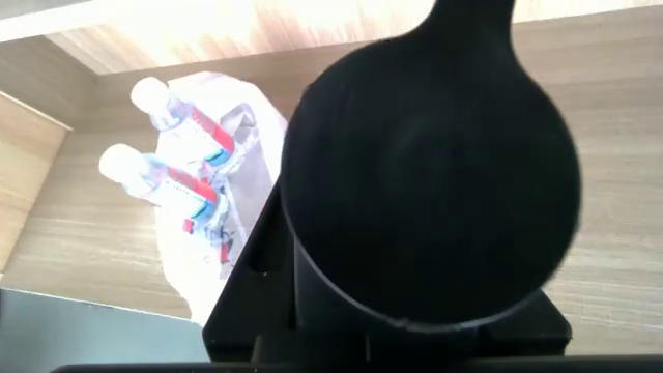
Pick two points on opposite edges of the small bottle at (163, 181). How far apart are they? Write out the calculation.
Actual span ≈ 4.7 cm
Edges: (152, 202), (171, 167)
Apparent span = √((171 − 152)² + (202 − 167)²) = 40 px
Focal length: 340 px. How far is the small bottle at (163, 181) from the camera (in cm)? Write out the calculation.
Distance from the camera = focal length × actual span ÷ apparent span = 340 × 4.7 ÷ 40 = 40.0 cm
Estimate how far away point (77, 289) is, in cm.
54.5
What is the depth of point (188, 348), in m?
1.128
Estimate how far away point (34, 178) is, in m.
0.667
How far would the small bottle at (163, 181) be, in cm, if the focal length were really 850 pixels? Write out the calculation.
Distance from the camera = focal length × actual span ÷ apparent span = 850 × 4.7 ÷ 40 = 99.9 cm
